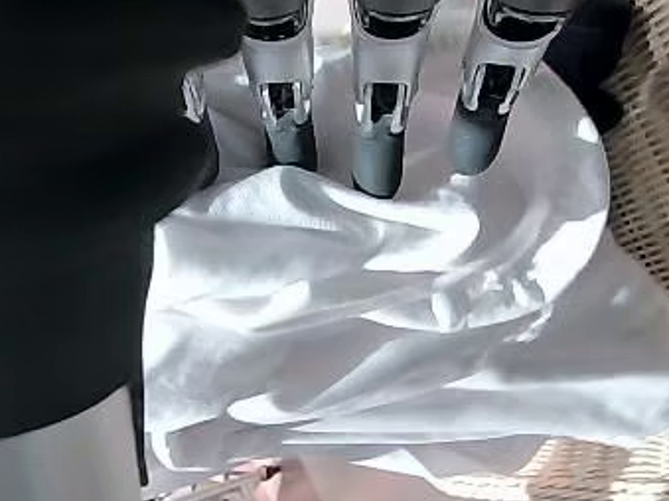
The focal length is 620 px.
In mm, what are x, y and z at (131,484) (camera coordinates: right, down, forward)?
(-41, 48, 120)

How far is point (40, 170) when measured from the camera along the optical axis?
0.063 metres

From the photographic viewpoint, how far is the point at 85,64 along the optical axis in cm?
6.0

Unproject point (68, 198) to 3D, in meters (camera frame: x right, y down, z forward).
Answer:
(-0.028, -0.005, 0.066)

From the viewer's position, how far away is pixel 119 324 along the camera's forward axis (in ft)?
0.277

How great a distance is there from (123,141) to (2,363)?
3.3cm

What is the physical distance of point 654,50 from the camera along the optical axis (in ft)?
1.161

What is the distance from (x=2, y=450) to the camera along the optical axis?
8.5 centimetres

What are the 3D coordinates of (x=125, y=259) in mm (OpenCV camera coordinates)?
(-26, 1, 75)

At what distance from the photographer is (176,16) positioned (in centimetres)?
6.4

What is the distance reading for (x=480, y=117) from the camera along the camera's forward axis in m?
0.166

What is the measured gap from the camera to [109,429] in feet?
0.356

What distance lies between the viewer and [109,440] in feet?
0.360
